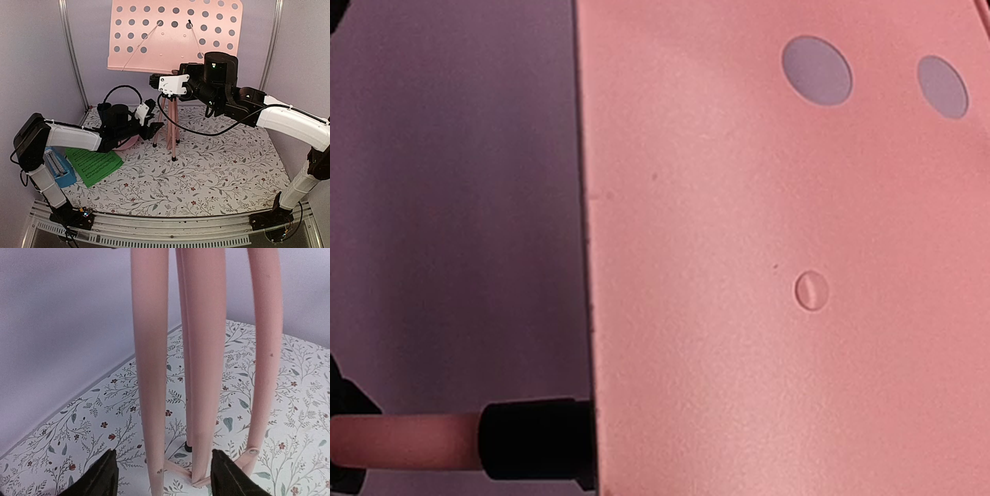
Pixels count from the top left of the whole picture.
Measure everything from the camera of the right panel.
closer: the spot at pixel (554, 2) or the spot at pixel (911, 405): The spot at pixel (911, 405)
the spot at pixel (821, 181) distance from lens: 0.12m
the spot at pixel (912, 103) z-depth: 0.14m
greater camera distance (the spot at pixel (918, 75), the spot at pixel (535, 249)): The spot at pixel (535, 249)
